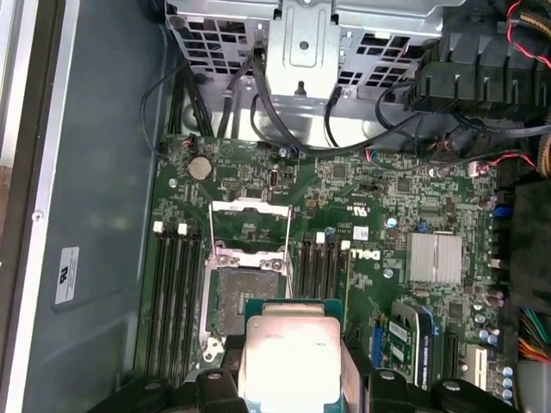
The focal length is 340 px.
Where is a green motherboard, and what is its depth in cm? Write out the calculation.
Position in the image: (370, 223)
Endpoints: (147, 258), (489, 279)
Size in the image = √((489 - 147)² + (279 - 258)²) = 343 px
True size ≈ 29.9 cm
Distance = focal length × true size / size in the image = 340 × 29.9 / 343 = 29.6 cm
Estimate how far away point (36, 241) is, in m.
0.15
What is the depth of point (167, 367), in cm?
28.7
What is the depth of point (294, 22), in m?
0.23
